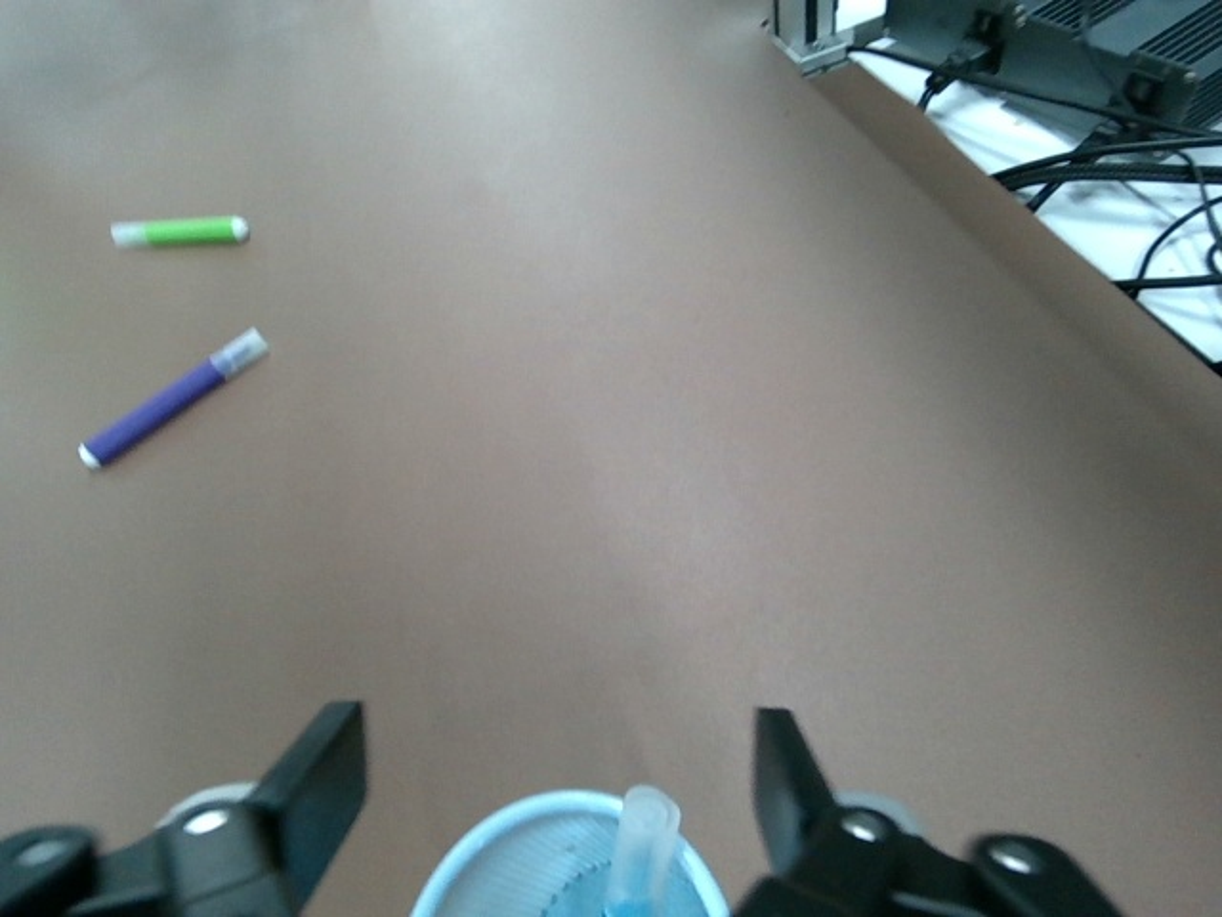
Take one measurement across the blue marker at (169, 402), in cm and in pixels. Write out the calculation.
Real span ≈ 13.3 cm
Endpoints: (83, 461), (263, 339)
Span in the image = √((263 - 83)² + (461 - 339)²) = 217 px
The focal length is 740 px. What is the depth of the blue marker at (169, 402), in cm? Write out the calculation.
Distance = focal length × real span / span in the image = 740 × 13.3 / 217 = 45.4 cm
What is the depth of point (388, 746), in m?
0.32
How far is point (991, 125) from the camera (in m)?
0.49
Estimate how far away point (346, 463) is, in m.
0.43
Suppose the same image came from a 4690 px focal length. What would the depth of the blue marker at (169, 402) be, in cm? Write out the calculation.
Distance = focal length × real span / span in the image = 4690 × 13.3 / 217 = 287.5 cm
